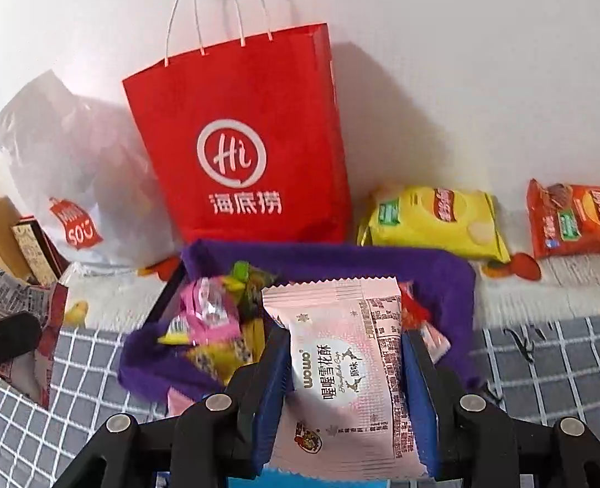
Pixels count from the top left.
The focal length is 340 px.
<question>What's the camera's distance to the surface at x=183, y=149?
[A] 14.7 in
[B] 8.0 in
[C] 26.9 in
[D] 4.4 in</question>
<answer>A</answer>
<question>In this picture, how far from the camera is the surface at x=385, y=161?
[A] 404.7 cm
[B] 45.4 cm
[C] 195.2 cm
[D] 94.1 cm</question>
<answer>B</answer>
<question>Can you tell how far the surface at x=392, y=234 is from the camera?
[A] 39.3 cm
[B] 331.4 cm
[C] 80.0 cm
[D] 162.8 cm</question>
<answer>A</answer>
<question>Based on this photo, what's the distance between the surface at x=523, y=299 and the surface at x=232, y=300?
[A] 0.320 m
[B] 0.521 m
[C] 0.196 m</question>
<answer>A</answer>
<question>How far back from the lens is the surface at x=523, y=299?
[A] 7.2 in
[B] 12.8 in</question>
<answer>B</answer>
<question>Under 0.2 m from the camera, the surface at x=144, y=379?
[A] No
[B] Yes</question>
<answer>A</answer>
